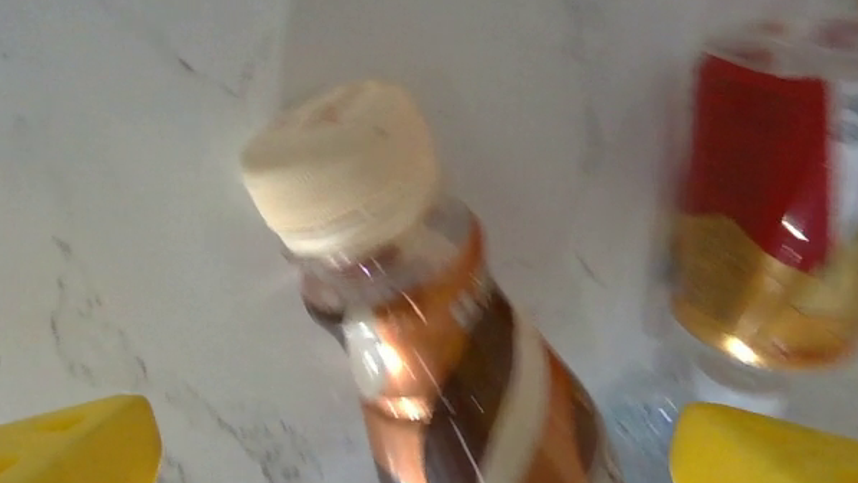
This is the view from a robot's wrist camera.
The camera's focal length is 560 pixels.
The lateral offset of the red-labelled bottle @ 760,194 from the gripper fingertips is 9 cm right.
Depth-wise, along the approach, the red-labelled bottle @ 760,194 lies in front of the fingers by 7 cm.
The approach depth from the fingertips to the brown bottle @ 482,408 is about 1 cm.
